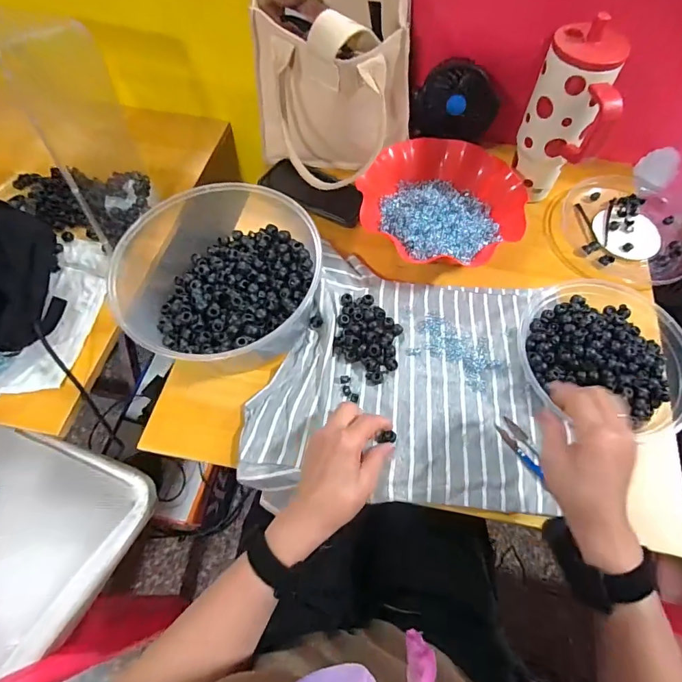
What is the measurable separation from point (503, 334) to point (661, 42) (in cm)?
44.0

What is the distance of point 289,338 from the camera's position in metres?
0.52

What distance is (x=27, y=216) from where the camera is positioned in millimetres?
569

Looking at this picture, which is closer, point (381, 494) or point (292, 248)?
point (381, 494)

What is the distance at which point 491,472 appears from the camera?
44.0cm

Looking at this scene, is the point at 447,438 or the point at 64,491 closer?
the point at 447,438

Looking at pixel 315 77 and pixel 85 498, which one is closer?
pixel 315 77

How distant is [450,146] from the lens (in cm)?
59.7

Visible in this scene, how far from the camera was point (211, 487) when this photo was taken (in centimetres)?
82.0

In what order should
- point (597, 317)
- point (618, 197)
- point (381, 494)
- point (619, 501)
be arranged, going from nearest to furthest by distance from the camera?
point (619, 501) < point (381, 494) < point (597, 317) < point (618, 197)

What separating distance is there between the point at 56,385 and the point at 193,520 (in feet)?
1.18

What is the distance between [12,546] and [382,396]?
1.832 ft

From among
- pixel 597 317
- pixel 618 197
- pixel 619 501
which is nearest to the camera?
pixel 619 501

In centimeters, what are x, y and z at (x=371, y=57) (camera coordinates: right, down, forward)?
(3.6, -31.7, 45.4)

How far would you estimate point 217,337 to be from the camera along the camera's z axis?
1.559ft

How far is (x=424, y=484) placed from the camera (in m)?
0.44

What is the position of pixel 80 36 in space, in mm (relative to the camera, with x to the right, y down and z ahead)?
(-311, -369, 525)

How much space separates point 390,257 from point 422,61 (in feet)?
1.00

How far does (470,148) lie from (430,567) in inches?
21.94

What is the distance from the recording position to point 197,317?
0.49 metres

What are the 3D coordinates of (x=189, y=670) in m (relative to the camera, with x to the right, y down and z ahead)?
(-0.118, 0.263, 0.354)

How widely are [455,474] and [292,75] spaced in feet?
1.65

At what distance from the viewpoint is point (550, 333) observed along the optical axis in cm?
48.5
